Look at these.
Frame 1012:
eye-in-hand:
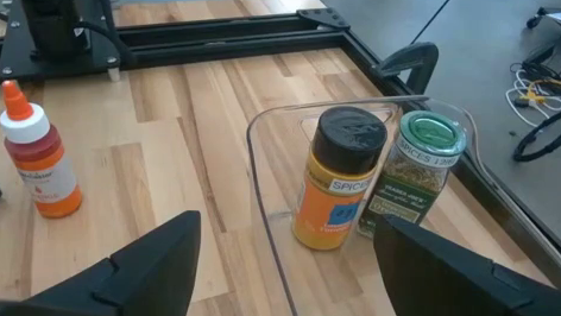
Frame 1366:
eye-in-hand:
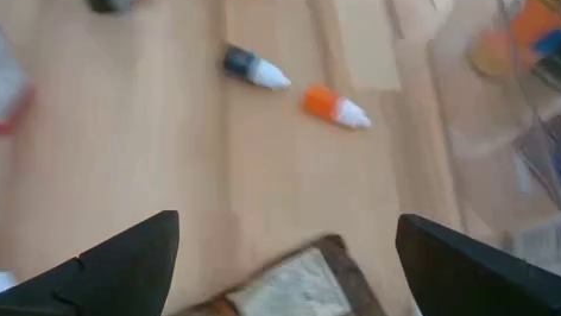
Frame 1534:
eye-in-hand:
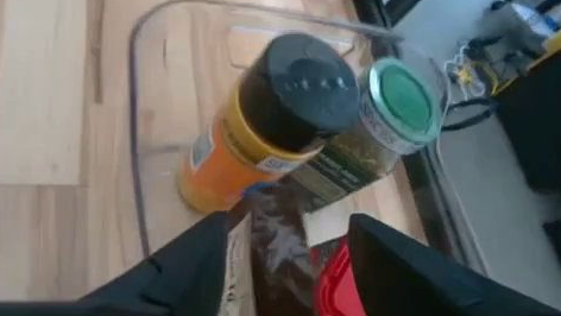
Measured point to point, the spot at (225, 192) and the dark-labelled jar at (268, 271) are 70 millimetres apart.
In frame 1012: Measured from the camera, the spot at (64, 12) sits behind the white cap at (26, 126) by 151 millimetres.
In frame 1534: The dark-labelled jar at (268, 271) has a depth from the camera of 126 millimetres.
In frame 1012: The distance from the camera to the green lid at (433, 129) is 261 millimetres.
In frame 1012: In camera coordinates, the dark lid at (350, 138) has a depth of 239 millimetres.
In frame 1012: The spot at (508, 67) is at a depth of 2352 millimetres.
